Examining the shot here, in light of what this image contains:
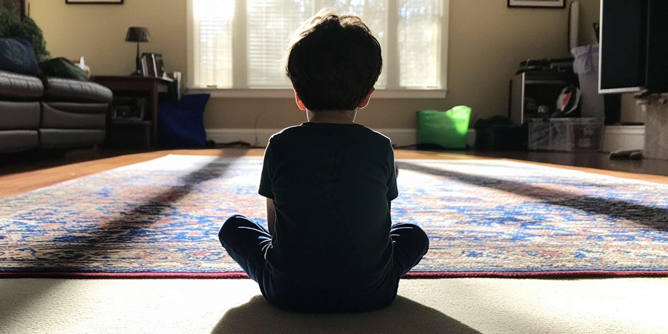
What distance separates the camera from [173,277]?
907 millimetres

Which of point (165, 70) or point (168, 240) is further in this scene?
point (165, 70)

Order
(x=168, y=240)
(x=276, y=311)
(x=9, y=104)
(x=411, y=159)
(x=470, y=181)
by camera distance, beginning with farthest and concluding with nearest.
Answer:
(x=411, y=159)
(x=9, y=104)
(x=470, y=181)
(x=168, y=240)
(x=276, y=311)

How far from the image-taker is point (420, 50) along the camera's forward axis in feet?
17.1

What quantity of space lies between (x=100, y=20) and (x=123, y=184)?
12.0 ft

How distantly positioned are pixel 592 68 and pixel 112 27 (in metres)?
4.38

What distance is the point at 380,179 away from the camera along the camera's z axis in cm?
73

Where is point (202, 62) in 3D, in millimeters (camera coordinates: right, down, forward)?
(-1266, -1006, 5184)

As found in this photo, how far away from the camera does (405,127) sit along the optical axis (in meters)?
5.33

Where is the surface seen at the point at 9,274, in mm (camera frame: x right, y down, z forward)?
(-544, 181, 902)

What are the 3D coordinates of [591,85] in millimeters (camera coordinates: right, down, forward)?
(2223, -708, 4652)

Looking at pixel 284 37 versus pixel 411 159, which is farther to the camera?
pixel 284 37

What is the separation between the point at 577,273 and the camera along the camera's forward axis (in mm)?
940

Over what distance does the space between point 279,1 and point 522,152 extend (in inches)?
103

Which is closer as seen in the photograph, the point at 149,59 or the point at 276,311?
the point at 276,311

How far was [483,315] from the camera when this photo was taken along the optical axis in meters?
0.75

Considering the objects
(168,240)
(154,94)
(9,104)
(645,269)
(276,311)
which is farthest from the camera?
(154,94)

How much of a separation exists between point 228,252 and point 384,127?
456cm

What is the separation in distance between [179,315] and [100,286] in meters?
0.20

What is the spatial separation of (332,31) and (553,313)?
0.50 metres

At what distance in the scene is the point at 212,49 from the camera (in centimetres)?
516

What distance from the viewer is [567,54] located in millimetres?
5246

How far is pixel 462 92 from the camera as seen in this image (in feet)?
17.4
